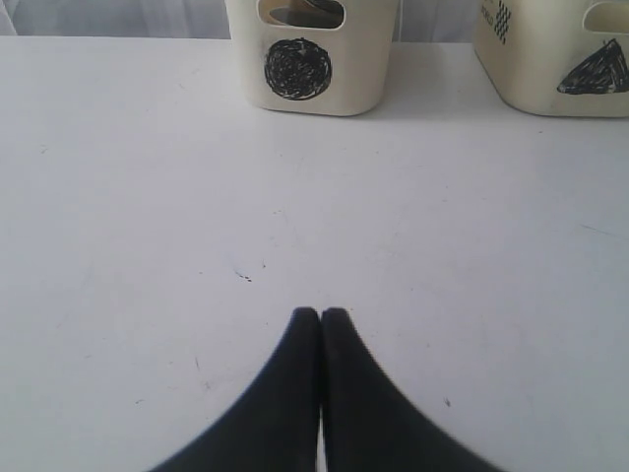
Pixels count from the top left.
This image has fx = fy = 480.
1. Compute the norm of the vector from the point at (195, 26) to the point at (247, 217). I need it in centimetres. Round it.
roughly 47 cm
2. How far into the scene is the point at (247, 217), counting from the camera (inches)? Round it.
roughly 15 in
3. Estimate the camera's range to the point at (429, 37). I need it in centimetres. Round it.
roughly 69 cm
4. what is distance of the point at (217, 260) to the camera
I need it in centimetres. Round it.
roughly 34 cm
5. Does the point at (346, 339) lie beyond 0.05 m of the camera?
yes
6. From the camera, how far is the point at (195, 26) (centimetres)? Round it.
roughly 72 cm
